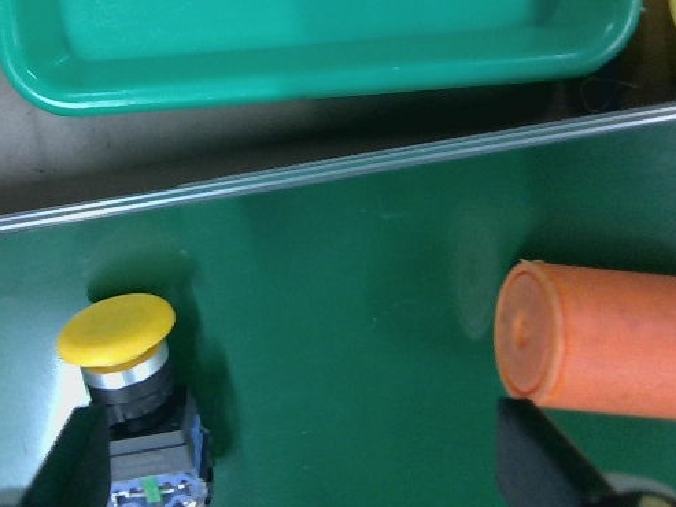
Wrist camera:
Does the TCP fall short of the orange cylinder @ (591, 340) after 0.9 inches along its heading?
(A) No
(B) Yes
B
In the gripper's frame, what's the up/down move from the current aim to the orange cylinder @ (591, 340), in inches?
up by 0.3 inches
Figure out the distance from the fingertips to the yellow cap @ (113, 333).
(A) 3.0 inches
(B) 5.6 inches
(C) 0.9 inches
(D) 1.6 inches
A
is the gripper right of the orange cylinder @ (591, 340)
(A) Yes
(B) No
B
